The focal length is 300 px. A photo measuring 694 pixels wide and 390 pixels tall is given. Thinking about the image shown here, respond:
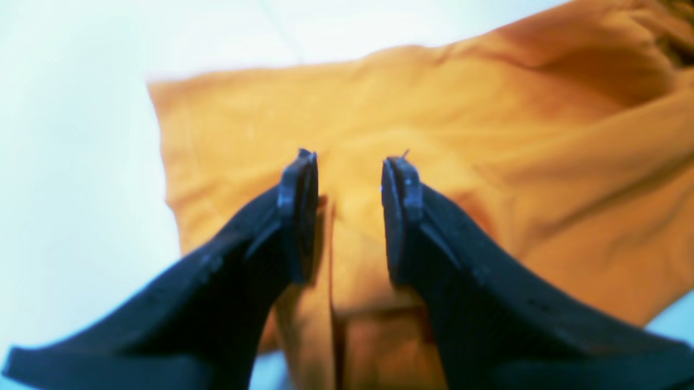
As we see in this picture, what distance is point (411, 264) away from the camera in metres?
0.086

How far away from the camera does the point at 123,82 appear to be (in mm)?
213

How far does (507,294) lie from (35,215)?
0.878 ft

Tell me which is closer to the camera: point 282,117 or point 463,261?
point 463,261

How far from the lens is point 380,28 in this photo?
22.6 cm

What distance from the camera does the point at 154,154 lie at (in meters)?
0.198

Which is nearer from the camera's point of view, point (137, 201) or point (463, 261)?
point (463, 261)

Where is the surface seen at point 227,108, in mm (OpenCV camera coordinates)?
(-82, -59, 192)

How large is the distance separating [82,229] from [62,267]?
0.081 ft

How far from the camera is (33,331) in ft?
0.553

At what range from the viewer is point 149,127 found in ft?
0.667

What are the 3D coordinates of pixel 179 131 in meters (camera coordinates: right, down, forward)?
(-0.111, -0.043, 0.188)

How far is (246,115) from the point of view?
7.51 inches

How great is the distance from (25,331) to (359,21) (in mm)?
298

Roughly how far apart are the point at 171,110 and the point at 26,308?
14.7 cm

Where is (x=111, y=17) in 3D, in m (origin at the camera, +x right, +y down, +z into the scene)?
(-0.191, -0.143, 0.229)

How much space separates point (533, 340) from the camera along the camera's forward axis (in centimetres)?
4.9

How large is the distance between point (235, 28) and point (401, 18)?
5.07 inches

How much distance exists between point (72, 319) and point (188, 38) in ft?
0.672

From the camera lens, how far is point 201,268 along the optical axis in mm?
62
